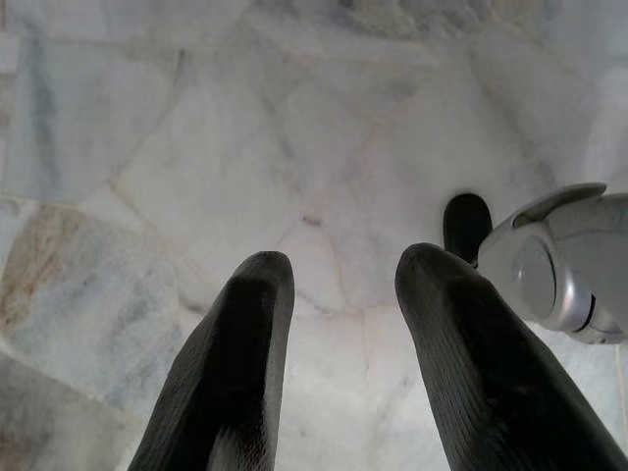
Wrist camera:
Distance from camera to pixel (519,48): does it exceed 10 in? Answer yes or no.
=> yes
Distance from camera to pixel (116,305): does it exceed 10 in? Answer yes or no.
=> yes
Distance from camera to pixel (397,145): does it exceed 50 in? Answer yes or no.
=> no
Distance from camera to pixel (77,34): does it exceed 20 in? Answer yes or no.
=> yes
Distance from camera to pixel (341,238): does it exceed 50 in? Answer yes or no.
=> no
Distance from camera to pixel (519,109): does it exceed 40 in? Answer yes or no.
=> no
